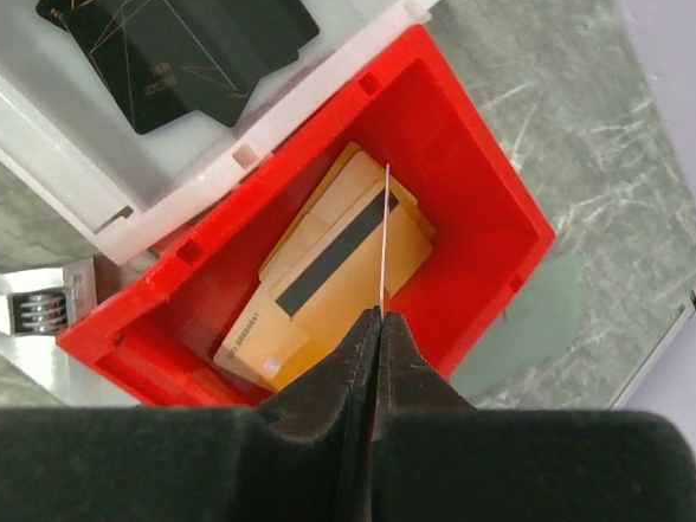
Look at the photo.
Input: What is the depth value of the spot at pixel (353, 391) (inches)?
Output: 3.4
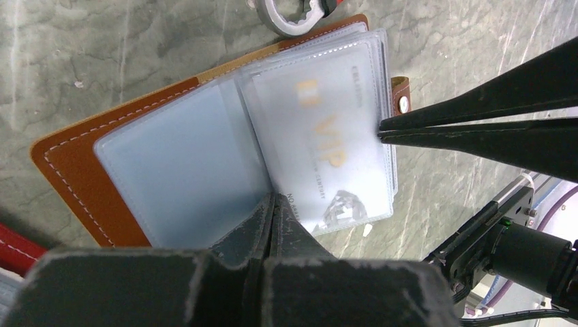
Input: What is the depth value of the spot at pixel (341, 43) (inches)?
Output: 4.7
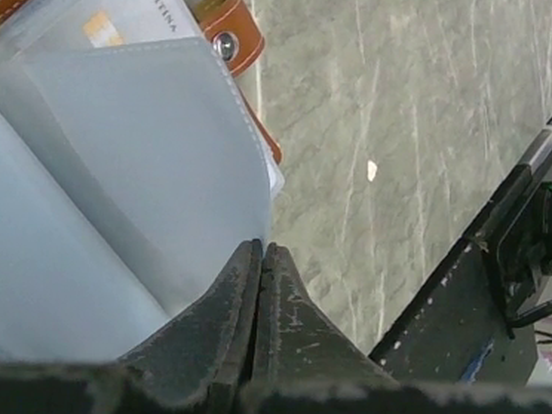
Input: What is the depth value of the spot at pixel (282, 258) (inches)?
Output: 5.2
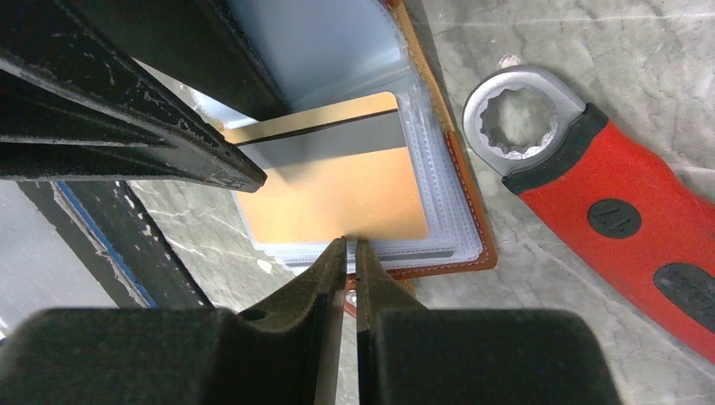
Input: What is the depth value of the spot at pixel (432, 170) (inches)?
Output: 5.0
